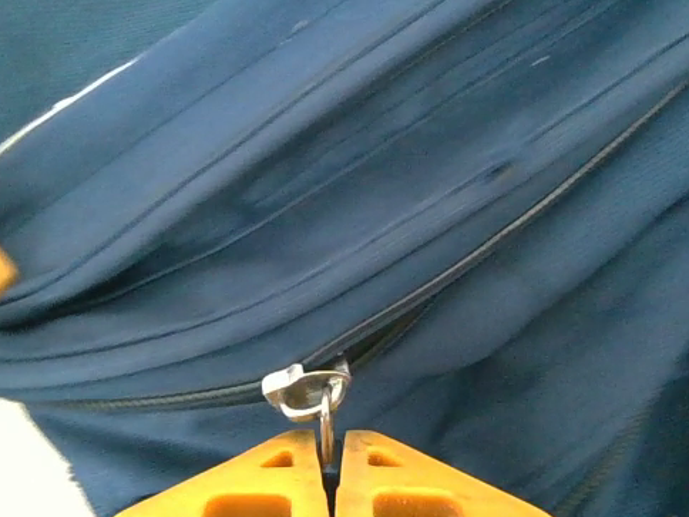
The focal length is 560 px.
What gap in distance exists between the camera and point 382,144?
113 mm

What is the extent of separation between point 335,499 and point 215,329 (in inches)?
1.98

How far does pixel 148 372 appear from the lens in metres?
0.115

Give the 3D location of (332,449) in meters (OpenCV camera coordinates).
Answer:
(-0.002, 0.029, 0.084)

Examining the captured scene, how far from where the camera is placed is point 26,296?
0.381 feet

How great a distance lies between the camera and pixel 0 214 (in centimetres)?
13.3

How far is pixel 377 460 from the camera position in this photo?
8.2cm

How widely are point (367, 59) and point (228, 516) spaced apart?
8.1 centimetres

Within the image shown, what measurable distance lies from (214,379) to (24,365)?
4.0 cm

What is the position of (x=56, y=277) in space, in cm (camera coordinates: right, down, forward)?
(-6.1, 0.4, 11.6)

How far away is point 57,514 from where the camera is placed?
0.897 ft

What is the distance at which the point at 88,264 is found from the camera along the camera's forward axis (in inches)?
4.53

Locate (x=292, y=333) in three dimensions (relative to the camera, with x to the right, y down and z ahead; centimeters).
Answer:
(-1.1, 1.5, 11.3)

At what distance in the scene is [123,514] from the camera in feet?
0.215

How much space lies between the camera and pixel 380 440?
87mm
